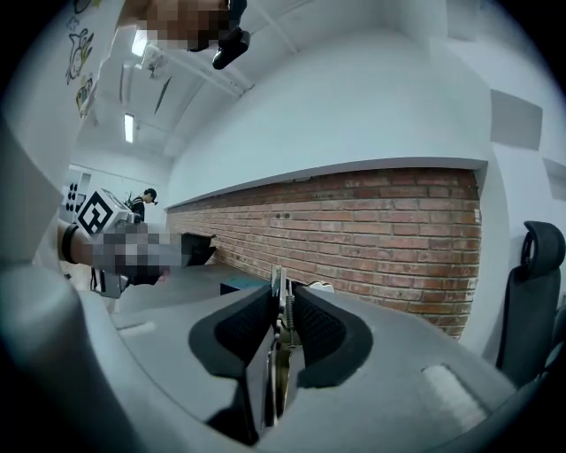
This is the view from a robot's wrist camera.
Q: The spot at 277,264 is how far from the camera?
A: 85.1 cm or so.
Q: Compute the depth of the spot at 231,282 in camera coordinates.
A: Depth: 60.3 cm.
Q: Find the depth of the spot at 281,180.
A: Somewhere near 82.8 cm.
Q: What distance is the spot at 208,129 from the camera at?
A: The spot at 208,129 sits about 178.3 cm away.
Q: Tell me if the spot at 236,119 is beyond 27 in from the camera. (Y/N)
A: Y
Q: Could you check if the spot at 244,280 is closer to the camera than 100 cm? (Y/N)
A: Y
